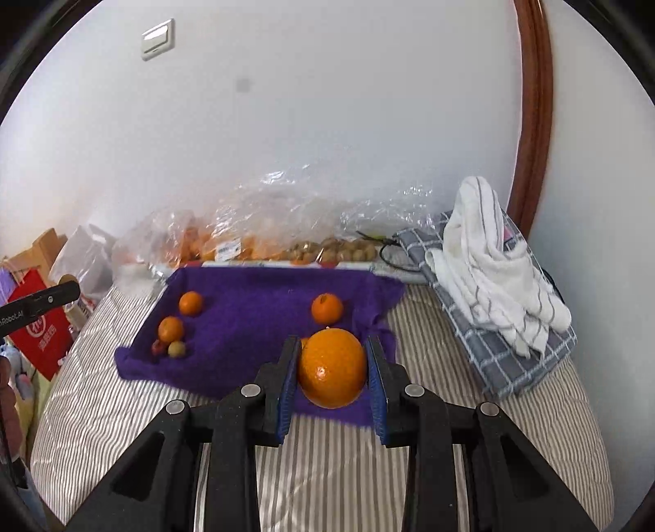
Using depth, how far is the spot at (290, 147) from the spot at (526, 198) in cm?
About 52.9 cm.

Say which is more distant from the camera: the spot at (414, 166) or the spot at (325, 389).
The spot at (414, 166).

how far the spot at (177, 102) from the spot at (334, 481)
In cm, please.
About 65.8 cm.

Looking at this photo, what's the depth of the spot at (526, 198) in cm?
About 43.2 cm.

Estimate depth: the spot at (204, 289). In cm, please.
About 38.7 cm.

